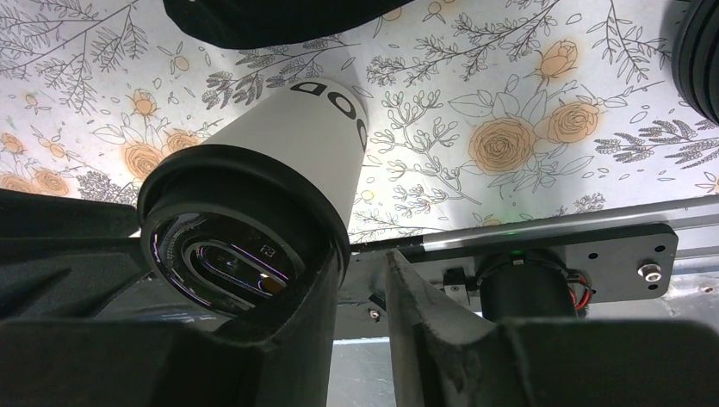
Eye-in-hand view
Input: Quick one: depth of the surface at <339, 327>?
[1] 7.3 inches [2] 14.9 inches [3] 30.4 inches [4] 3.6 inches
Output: 2
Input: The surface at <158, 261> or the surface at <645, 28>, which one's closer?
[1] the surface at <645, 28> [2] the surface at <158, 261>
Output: 2
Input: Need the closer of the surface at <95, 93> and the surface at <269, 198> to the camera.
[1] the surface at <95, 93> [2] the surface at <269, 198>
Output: 2
